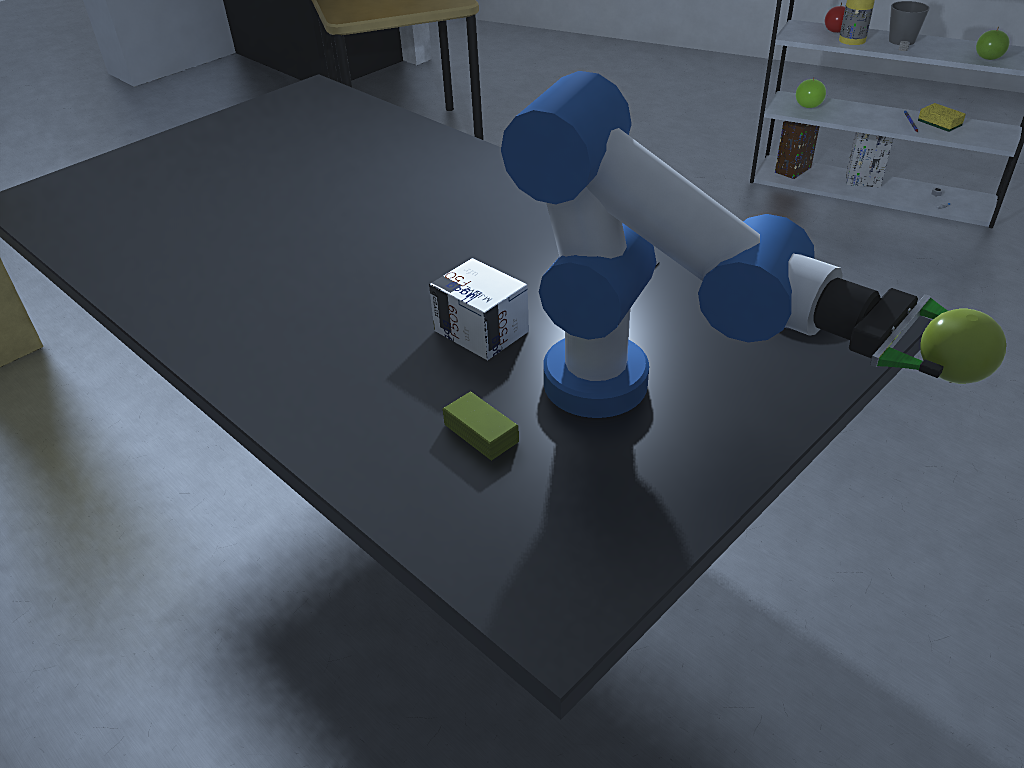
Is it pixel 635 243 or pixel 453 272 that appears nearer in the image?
pixel 635 243

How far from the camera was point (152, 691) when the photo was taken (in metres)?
1.388

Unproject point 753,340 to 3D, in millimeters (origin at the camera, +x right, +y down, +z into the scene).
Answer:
(233, -42, 844)

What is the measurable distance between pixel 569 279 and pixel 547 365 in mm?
139

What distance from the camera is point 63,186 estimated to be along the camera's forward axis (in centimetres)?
140.3

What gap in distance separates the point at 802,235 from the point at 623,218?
180 millimetres

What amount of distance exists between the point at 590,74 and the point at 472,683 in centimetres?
95.6

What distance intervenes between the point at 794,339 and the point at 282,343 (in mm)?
612

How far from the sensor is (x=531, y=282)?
3.750 ft

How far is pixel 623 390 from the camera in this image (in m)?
0.922

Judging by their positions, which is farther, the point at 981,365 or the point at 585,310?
the point at 585,310

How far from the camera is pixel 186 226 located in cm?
129.0

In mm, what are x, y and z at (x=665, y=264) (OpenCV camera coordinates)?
(204, -159, 1163)

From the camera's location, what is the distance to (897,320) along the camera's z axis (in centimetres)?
77.1

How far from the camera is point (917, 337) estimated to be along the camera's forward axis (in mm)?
1025

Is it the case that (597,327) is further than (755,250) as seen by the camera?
Yes

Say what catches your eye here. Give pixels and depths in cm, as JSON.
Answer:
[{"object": "box", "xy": [480, 308], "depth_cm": 98.4}]

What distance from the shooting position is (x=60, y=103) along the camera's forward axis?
3.238 meters
